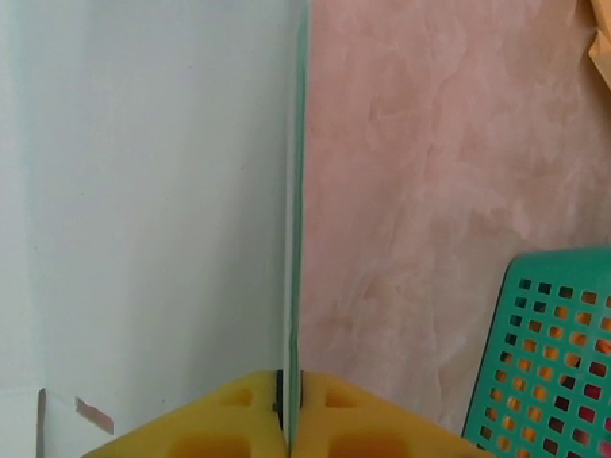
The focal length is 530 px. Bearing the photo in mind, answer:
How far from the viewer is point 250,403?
0.081 m

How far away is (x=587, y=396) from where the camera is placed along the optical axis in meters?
0.252

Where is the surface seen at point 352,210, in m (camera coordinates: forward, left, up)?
(0.252, -0.022, 0.009)

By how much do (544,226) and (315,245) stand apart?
17.9cm

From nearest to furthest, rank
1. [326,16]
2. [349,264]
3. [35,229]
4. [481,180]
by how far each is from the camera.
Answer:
[35,229]
[326,16]
[349,264]
[481,180]

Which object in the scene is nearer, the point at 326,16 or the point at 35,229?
the point at 35,229

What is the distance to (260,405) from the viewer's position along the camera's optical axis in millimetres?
79

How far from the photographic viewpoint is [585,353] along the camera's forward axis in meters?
0.258

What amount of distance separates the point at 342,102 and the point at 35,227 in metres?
0.139

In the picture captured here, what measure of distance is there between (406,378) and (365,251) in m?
0.077

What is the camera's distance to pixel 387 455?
0.073 m

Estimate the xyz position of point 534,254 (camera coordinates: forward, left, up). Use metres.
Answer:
(0.311, -0.132, -0.015)

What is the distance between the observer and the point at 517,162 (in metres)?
0.319

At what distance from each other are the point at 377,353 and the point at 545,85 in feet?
0.641

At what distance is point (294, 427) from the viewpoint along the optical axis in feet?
0.239

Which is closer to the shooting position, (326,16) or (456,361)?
(326,16)

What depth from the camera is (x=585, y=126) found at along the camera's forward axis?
35.9 centimetres

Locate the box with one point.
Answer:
(123,143)
